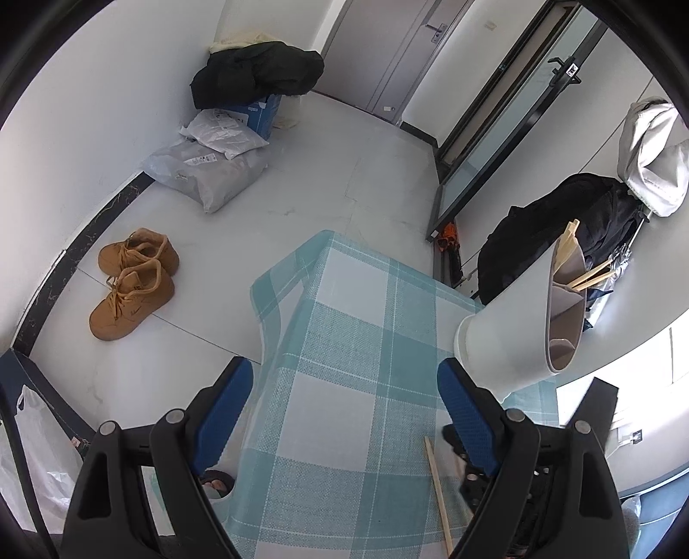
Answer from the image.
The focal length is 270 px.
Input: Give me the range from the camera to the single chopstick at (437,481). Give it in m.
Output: 0.19 m
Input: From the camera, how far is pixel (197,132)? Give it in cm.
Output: 73 cm
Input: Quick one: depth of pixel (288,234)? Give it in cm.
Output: 84 cm
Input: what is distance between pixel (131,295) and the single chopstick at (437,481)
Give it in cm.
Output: 64 cm
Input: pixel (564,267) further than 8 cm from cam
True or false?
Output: True
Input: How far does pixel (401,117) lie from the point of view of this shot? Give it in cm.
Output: 190 cm
